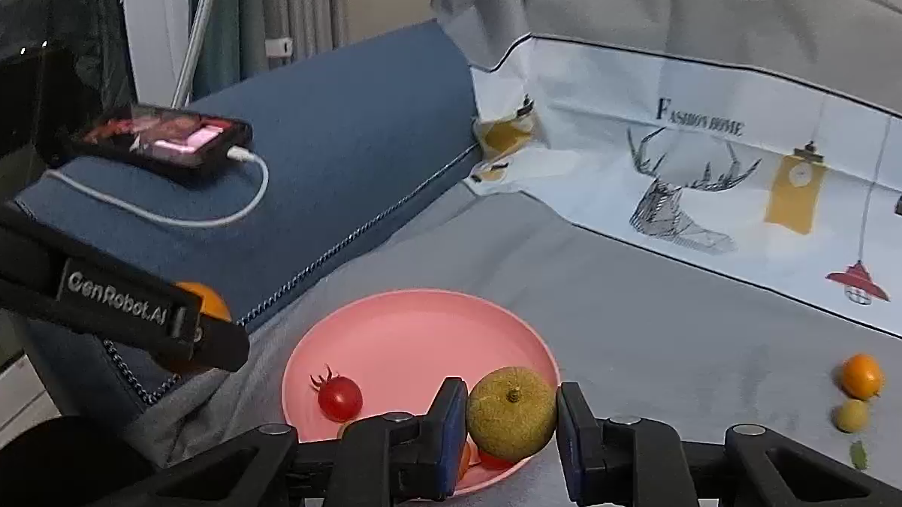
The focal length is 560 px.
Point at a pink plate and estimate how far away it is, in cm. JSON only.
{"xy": [399, 343], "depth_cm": 43.5}
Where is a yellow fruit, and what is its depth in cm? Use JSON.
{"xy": [511, 404], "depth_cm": 12.9}
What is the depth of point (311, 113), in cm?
47.0
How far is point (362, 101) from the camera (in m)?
0.521
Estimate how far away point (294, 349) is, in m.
0.401
